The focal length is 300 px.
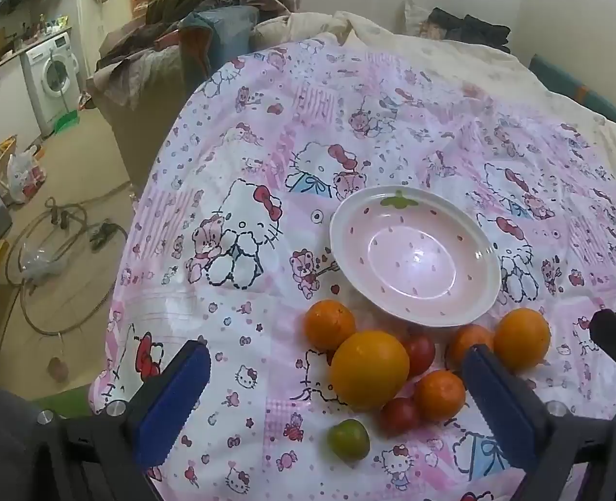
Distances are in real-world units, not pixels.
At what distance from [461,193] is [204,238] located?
35.3cm

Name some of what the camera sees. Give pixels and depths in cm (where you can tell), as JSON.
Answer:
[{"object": "empty pink strawberry-pattern plate", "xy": [415, 258], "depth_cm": 32.2}, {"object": "washing machine", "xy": [55, 73]}, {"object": "green fruit", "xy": [347, 439], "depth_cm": 17.4}]

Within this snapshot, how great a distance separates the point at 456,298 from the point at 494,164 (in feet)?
1.066

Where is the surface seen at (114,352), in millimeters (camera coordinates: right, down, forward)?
(-212, 106, 259)

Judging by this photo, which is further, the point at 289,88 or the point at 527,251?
the point at 289,88

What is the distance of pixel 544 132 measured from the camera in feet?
1.946

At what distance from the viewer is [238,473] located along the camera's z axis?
0.525 feet

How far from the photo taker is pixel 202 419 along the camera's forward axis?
7.21 inches

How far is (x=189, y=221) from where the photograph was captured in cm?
32.0

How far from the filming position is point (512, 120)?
0.578 metres

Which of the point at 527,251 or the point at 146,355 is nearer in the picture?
the point at 146,355

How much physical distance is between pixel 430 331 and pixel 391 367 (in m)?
0.087

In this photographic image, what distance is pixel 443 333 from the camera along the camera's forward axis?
258 millimetres

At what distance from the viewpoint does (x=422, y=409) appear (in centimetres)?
19.4

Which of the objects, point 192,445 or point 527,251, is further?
point 527,251

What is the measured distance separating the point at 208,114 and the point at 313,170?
20.3 centimetres

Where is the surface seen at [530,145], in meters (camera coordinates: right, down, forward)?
(0.497, -0.248, 0.510)

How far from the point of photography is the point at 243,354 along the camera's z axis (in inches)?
8.74
